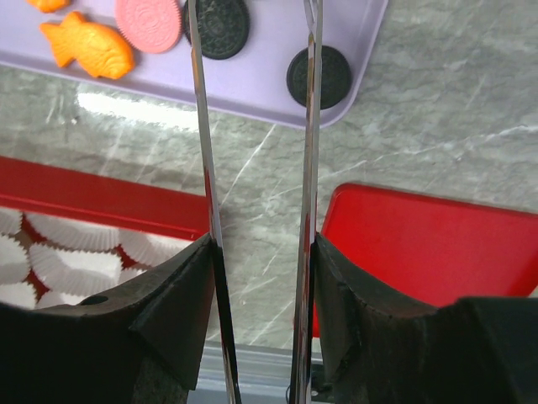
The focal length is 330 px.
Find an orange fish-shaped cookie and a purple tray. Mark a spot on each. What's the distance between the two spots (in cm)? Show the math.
Orange fish-shaped cookie: pixel (92, 44), depth ≈ 22.2 cm
Purple tray: pixel (245, 84), depth ≈ 25.4 cm
Offset in the image plane ≈ 10.2 cm
Depth offset = 25.4 − 22.2 = 3.2 cm
Distance = √(offset in the image plane² + depth offset²) = √(10.2² + 3.2²) = 10.7 cm
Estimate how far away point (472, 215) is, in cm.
31.9
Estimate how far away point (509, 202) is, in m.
0.31
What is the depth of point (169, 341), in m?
0.08
